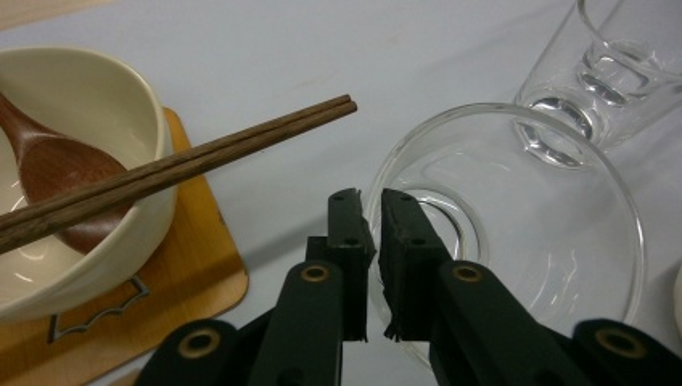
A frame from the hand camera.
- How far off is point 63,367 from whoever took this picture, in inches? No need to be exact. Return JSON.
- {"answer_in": 6}
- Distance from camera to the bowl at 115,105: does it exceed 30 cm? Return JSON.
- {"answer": false}
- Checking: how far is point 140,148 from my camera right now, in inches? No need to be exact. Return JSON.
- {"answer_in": 7}
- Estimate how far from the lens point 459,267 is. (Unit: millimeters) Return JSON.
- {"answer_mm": 73}
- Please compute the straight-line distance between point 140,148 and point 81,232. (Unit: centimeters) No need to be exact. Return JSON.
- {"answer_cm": 5}
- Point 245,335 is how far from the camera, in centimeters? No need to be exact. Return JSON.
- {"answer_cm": 6}
